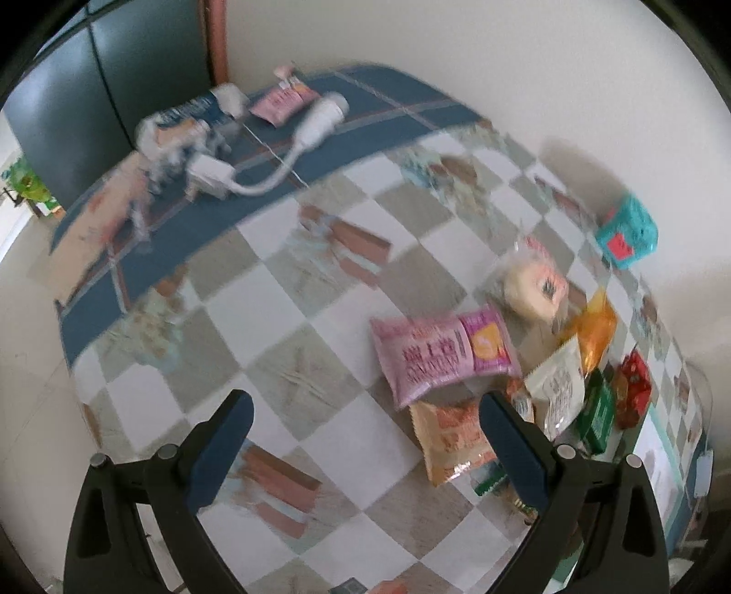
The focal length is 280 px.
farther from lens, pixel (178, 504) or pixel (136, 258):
pixel (136, 258)
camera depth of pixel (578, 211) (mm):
320
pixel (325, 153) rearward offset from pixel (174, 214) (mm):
51
